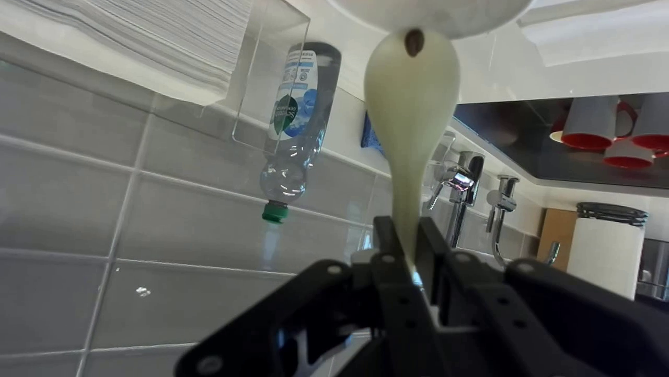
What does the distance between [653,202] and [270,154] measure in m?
0.954

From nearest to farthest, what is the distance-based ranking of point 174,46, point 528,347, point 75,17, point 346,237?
point 528,347 → point 75,17 → point 174,46 → point 346,237

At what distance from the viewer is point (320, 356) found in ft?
0.377

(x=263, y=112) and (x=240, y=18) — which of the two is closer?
(x=240, y=18)

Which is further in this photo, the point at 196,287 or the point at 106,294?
the point at 196,287

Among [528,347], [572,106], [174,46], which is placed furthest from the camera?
[572,106]

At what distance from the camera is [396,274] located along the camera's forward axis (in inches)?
4.63

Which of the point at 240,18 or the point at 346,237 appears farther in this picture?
the point at 346,237

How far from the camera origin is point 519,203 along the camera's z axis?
110.9cm

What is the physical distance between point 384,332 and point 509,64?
0.412m

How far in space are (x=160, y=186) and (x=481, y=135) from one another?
63.7cm

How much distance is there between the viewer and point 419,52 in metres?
0.150

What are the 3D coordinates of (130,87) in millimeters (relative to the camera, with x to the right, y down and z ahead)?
(-233, -118, 434)

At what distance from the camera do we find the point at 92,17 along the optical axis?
310mm

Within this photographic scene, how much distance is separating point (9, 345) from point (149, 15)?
351 mm

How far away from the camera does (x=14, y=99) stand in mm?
371

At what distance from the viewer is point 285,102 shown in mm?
477

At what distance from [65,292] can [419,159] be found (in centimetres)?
42.6

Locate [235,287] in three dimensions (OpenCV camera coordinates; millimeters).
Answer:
(-142, 135, 542)

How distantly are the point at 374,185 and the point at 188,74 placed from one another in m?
0.405

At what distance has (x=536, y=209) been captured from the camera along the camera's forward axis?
1.188 meters

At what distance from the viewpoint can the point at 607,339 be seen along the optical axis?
9.9 centimetres

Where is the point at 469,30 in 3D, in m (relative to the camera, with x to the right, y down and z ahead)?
(0.052, -0.064, 0.152)
